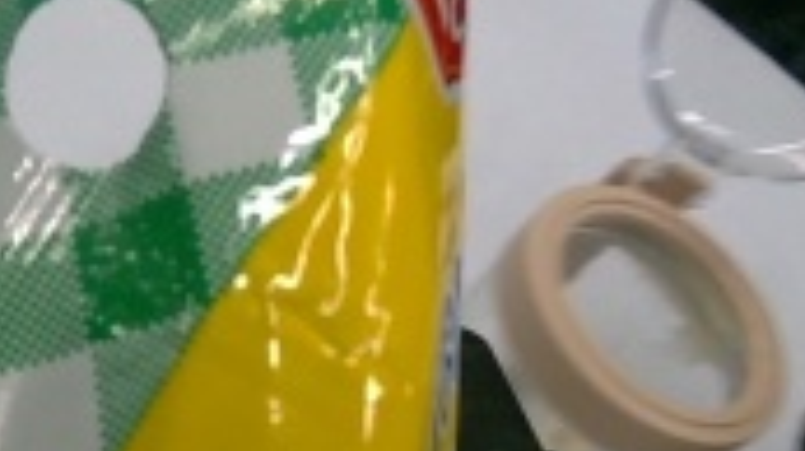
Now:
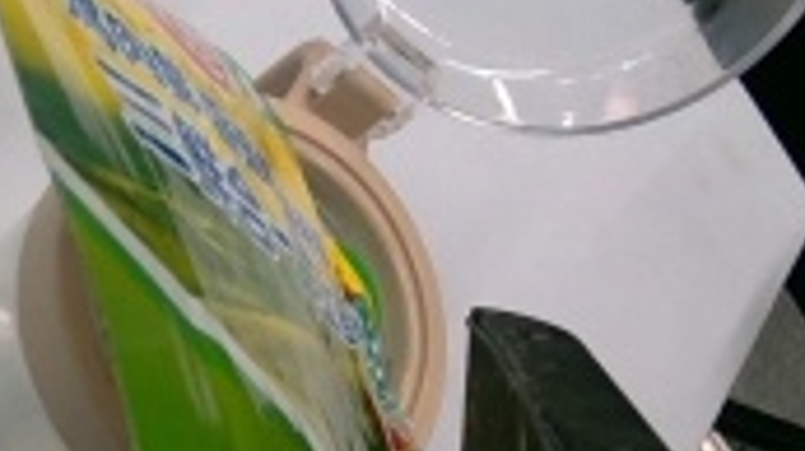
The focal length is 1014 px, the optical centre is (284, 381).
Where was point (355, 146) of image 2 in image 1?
[679, 210]
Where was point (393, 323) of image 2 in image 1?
[735, 325]
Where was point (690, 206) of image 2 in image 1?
out of view
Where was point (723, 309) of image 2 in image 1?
out of view
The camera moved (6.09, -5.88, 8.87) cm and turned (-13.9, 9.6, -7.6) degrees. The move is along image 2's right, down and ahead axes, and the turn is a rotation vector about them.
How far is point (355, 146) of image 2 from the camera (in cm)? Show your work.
Same point in image 1: (679, 210)
Lens distortion: small
With the camera's turn undone = (679, 210) rotated by (13.9, -9.6, 7.6) degrees = (548, 3)
Parallax in x = 548 − 355 = 193 px
Pixels from centre = 548 − 284 = 264 px
Depth = (focal length × move right − pixels from centre × move ahead) ÷ parallax = (1014 × 6.09 − 264 × 8.87) ÷ 193 = (6175.26 − 2341.68) ÷ 193 = 3833.58 ÷ 193 = 19.9 cm
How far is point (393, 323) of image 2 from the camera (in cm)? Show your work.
Same point in image 1: (735, 325)
Lens distortion: small
With the camera's turn undone = (735, 325) rotated by (13.9, -9.6, 7.6) degrees = (575, 130)
Parallax in y = 130 − 323 = -193 px
Pixels from centre = 130 − 381 = -251 px
Depth = (focal length × move down − pixels from centre × move ahead) ÷ parallax = (1014 × (-5.88) − (-251) × 8.87) ÷ (-193) = (-5962.32 − (-2226.37)) ÷ (-193) = -3735.95 ÷ (-193) = 19.4 cm
